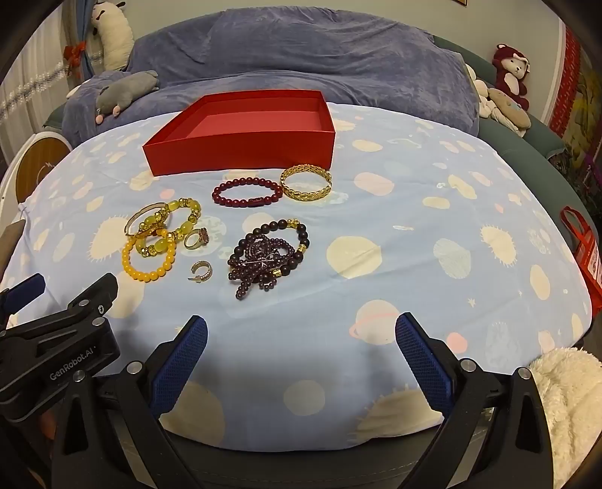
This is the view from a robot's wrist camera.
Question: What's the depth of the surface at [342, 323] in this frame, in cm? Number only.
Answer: 15.0

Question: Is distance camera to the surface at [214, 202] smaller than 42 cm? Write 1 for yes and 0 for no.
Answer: 1

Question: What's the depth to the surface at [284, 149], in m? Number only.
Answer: 0.245

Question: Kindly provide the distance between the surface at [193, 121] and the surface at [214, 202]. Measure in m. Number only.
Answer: 0.250

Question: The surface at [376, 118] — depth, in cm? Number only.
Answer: 41.7

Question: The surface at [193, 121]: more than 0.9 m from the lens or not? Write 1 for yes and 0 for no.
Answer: 0

